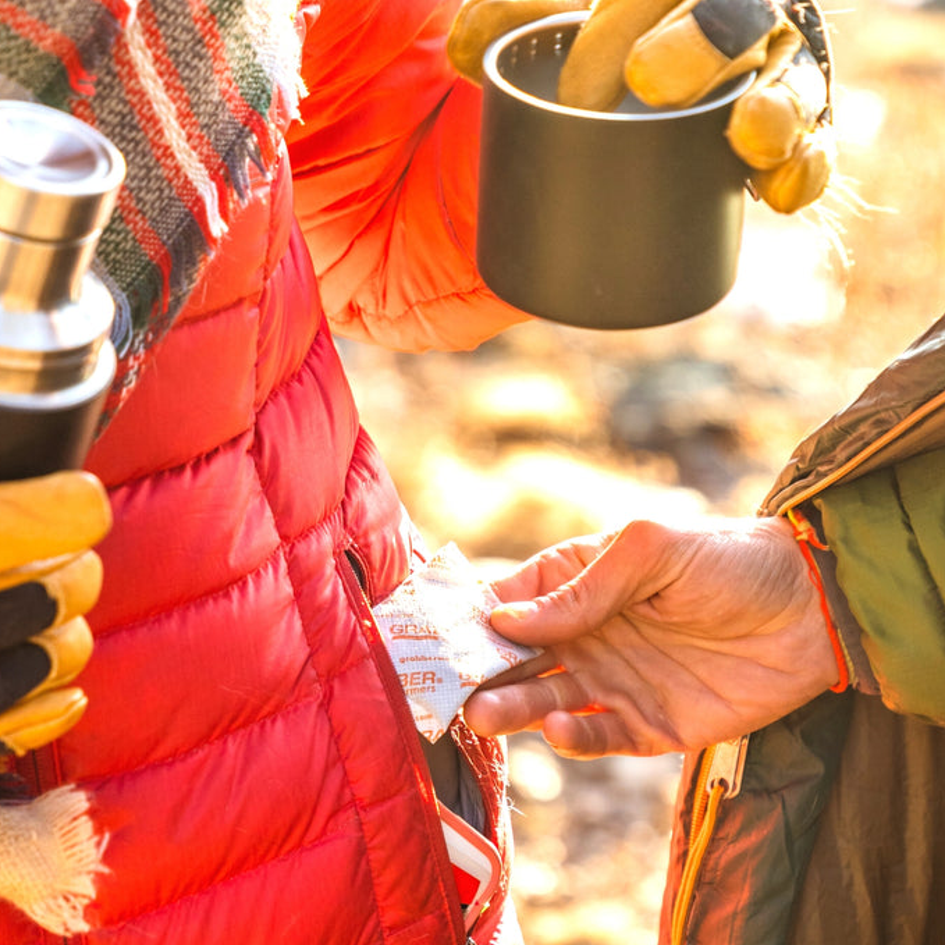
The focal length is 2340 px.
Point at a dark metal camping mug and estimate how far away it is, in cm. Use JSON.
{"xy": [603, 195], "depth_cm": 88.8}
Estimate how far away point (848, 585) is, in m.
0.967
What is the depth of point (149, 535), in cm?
82.7
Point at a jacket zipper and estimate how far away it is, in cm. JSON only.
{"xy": [416, 757], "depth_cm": 89.2}
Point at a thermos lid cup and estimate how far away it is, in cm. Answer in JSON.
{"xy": [32, 171], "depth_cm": 68.3}
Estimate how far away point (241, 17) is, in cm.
79.3
